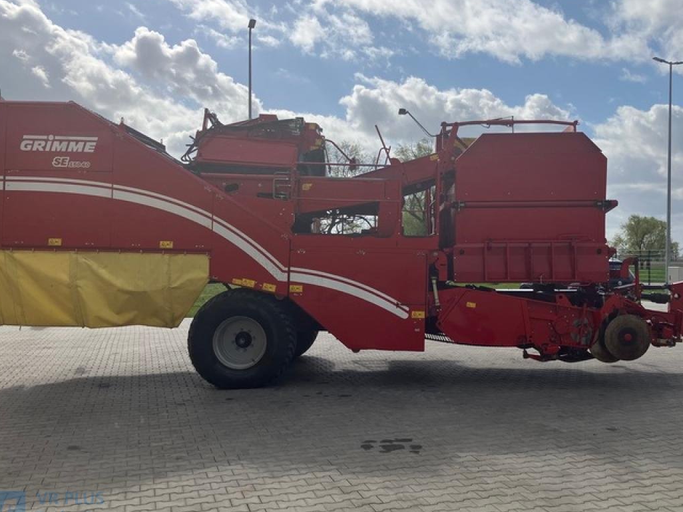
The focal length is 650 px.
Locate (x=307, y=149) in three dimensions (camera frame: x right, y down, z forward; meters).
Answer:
(-0.45, -1.45, 8.92)

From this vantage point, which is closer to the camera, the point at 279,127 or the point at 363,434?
the point at 363,434

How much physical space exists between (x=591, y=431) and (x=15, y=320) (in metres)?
6.35

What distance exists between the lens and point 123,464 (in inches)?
201

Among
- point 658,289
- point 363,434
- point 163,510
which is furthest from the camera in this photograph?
point 658,289

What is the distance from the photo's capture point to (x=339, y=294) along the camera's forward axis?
7736mm

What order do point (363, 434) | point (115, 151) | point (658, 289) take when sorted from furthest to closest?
point (658, 289) → point (115, 151) → point (363, 434)

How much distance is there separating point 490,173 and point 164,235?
3.94m

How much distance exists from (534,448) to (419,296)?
267 centimetres

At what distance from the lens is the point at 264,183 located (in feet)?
26.4

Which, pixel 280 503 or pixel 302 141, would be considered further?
pixel 302 141

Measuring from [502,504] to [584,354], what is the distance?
13.9 ft

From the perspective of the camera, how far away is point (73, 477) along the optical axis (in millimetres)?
4829

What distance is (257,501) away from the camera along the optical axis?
4315 millimetres

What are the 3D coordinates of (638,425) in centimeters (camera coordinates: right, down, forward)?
(285, 163, 610)

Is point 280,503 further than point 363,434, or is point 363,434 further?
point 363,434

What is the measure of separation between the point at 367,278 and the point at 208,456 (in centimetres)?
311

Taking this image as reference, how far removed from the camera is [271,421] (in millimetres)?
6340

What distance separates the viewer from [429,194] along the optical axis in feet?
27.4

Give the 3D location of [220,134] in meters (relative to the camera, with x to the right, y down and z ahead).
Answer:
(-1.60, -1.62, 8.75)

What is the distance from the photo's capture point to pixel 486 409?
6.79 m

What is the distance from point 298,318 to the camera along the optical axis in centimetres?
817

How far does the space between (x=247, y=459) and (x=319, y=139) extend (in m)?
5.06
